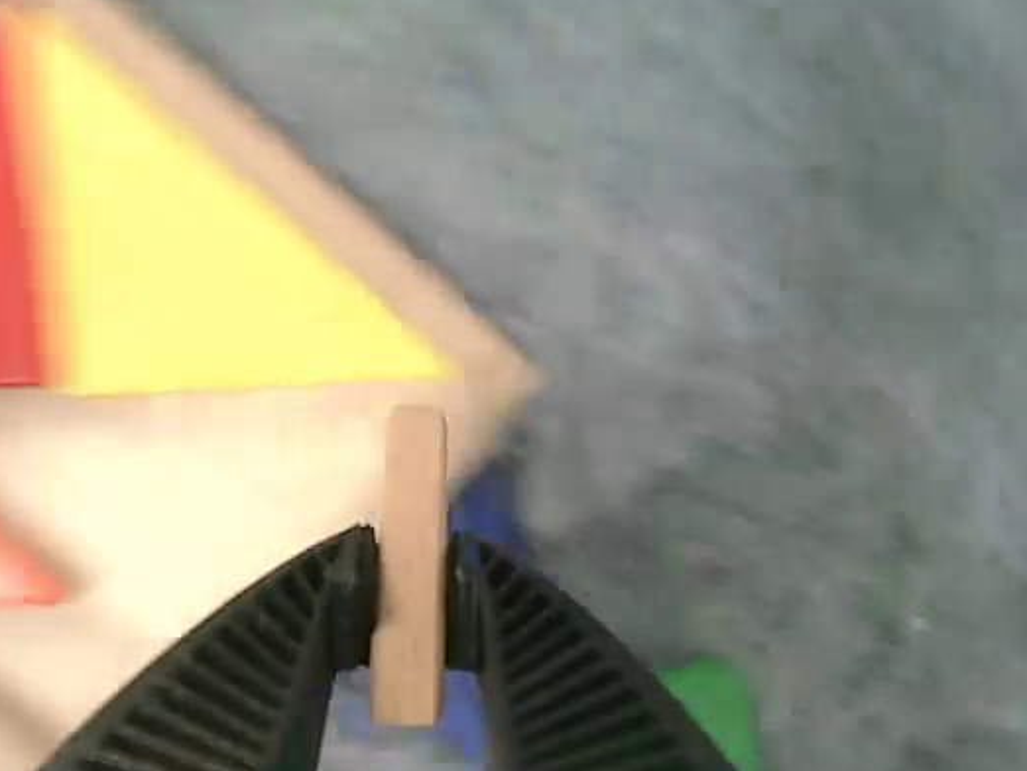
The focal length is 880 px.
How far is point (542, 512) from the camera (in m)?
0.173
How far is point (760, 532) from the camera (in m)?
0.176
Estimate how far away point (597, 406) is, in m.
0.173
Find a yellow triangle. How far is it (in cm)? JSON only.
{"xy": [195, 242], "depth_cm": 16.0}
